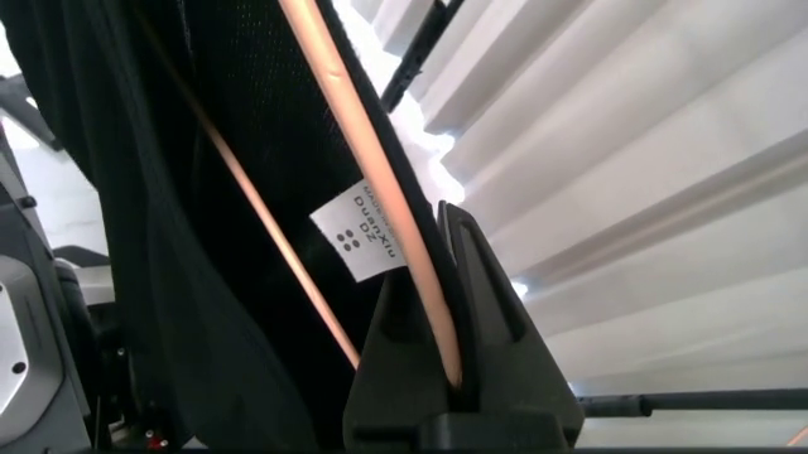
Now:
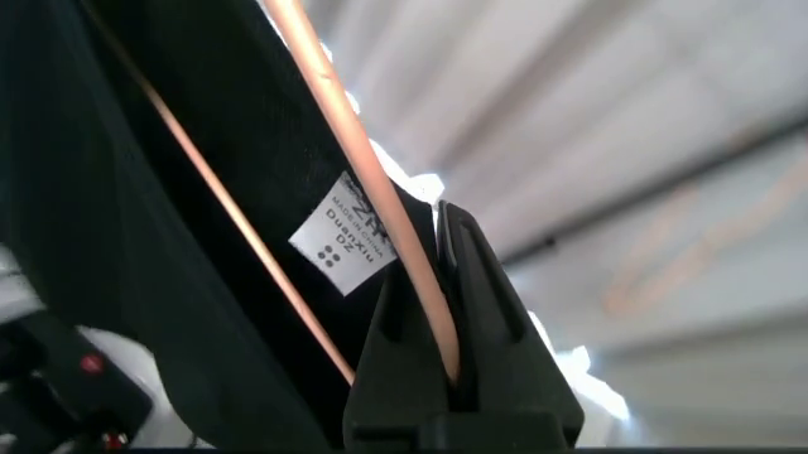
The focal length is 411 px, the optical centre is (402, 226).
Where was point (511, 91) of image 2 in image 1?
[625, 231]
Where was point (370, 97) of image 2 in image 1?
[480, 195]
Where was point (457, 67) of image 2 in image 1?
[575, 194]
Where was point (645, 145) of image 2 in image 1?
[765, 330]
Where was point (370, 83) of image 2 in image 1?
[484, 183]
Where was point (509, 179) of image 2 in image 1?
[598, 314]
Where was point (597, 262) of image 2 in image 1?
[677, 435]
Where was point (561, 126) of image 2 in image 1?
[670, 280]
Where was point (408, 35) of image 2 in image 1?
[535, 153]
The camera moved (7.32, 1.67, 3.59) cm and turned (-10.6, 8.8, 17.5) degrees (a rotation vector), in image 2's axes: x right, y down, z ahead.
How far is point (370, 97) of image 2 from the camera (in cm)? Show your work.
Same point in image 1: (480, 195)
Lens distortion: small
Without the rotation = (480, 195) rotated by (10.6, -8.8, -17.5) degrees = (394, 106)
Shift in x = 394 - 370 = 24 px
Pixels from centre = 394 - 402 = -8 px
Depth = (focal length * move right - pixels from centre * move ahead) / shift = (411 * 7.32 - (-8) * 3.59) / 24 = (3008.52 - (-28.72)) / 24 = 3037.24 / 24 = 126.6 cm
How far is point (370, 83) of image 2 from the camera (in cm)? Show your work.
Same point in image 1: (484, 183)
Lens distortion: small
Without the rotation = (484, 183) rotated by (10.6, -8.8, -17.5) degrees = (394, 92)
Shift in x = 394 - 370 = 24 px
Pixels from centre = 394 - 402 = -8 px
Depth = (focal length * move right - pixels from centre * move ahead) / shift = (411 * 7.32 - (-8) * 3.59) / 24 = (3008.52 - (-28.72)) / 24 = 3037.24 / 24 = 126.6 cm
